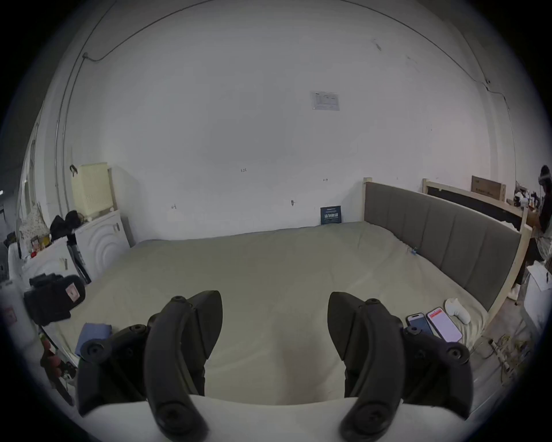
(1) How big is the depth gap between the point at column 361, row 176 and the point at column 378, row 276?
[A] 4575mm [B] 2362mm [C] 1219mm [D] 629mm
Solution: D
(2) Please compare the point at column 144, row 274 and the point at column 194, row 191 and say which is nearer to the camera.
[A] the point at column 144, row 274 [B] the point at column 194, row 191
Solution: A
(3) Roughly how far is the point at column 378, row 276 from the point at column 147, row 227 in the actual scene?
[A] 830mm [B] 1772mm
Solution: B
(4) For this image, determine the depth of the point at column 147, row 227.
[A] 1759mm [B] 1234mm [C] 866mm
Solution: B
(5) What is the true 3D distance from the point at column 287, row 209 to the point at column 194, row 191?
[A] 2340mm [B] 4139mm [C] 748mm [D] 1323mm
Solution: C
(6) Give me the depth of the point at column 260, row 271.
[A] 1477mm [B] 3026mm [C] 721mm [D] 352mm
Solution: C
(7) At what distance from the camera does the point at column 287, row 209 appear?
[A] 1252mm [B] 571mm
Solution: A
